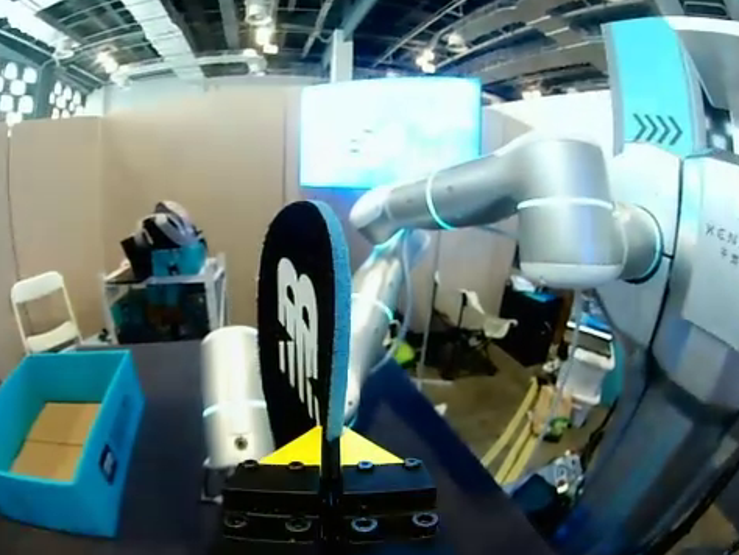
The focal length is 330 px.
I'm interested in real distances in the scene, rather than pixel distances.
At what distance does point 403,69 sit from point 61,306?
6.49 metres

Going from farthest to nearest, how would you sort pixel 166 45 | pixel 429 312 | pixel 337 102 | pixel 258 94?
pixel 166 45, pixel 429 312, pixel 258 94, pixel 337 102

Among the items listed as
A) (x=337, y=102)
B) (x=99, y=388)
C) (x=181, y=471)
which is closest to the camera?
(x=181, y=471)

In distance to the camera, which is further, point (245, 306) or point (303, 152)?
point (245, 306)

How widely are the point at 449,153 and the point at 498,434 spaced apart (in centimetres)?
153.3

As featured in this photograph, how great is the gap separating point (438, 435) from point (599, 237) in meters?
0.49

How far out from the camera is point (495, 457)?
1.43 metres

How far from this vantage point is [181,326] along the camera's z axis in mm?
1760

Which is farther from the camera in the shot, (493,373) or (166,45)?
(166,45)

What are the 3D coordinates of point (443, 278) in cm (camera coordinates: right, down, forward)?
(54.8, 0.1, 240.0)

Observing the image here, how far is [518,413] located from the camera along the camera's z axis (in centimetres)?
179.3

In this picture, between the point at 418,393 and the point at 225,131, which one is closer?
the point at 418,393

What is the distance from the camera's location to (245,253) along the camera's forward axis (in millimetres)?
2141

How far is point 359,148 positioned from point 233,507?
6.033 feet

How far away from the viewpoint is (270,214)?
2.12 m

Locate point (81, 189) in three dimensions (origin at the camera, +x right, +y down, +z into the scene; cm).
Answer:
(-201.4, -69.4, 163.0)

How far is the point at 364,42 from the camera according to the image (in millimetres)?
4947

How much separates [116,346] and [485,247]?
2388 mm

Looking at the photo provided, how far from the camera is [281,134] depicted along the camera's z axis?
78.08 inches

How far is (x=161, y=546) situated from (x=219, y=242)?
204.5 cm

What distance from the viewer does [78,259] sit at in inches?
66.99

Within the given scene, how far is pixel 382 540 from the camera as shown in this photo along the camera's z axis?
0.06 m

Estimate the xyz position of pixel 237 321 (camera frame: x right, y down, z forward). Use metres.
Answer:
(-0.952, 0.316, 2.243)
